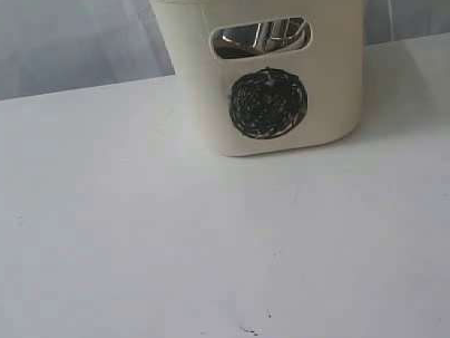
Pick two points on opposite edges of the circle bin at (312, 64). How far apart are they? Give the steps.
Actual size ≈ 15.7 cm
Edges: (177, 76), (362, 76)
Size in the image = 362 - 177 = 185 px
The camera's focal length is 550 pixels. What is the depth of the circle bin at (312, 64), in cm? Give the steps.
Depth = focal length × actual size / size in the image = 550 × 15.7 / 185 = 46.7 cm
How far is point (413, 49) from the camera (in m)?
0.679
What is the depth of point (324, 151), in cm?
49.9
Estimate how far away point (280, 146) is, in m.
0.494
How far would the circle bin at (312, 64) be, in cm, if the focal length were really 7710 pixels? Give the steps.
Depth = focal length × actual size / size in the image = 7710 × 15.7 / 185 = 654.3 cm
